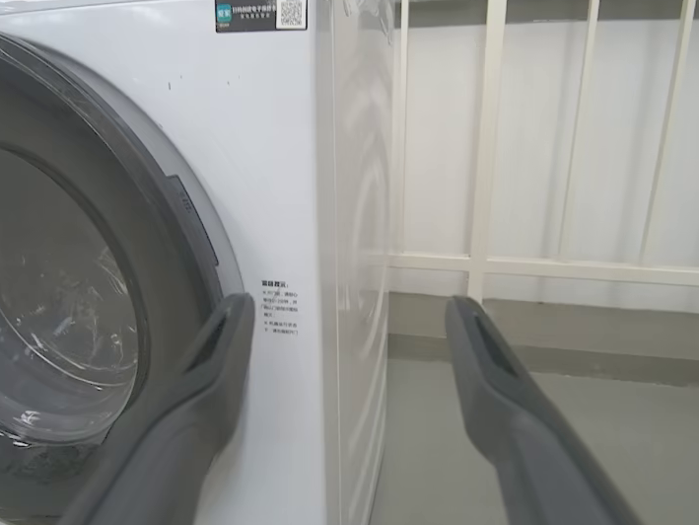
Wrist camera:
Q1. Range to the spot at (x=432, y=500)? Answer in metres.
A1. Roughly 0.813 metres from the viewpoint.

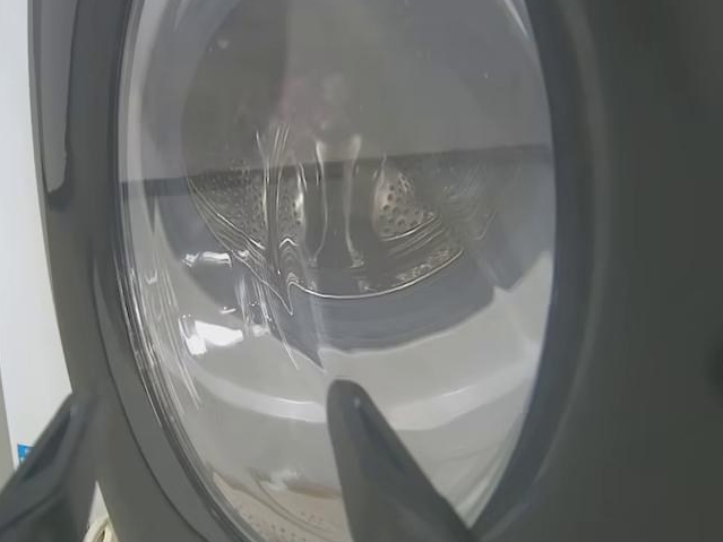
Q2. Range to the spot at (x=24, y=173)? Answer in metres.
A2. Roughly 0.388 metres from the viewpoint.

